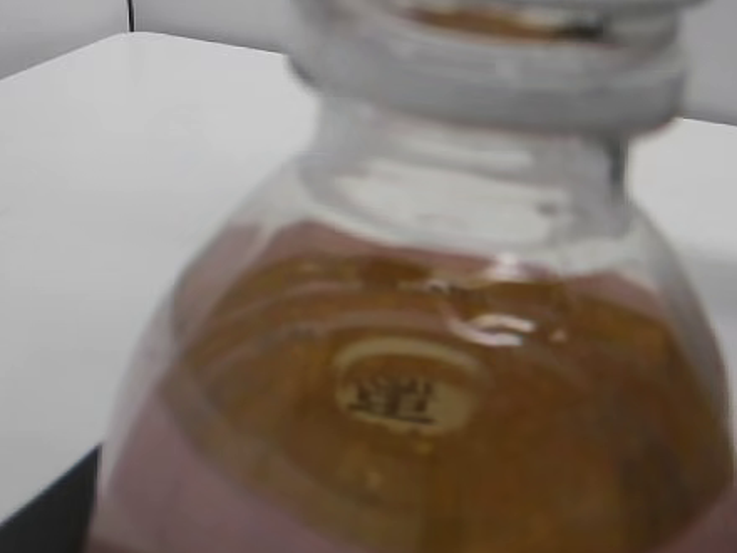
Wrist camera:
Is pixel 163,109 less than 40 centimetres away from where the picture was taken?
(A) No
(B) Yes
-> (A) No
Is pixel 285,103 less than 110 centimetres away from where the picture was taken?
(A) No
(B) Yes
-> (B) Yes
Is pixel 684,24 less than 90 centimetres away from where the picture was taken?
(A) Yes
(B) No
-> (A) Yes
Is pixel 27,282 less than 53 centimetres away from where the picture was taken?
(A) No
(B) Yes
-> (B) Yes
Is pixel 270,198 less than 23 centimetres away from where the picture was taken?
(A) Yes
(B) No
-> (B) No
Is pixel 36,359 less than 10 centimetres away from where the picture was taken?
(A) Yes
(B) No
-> (B) No
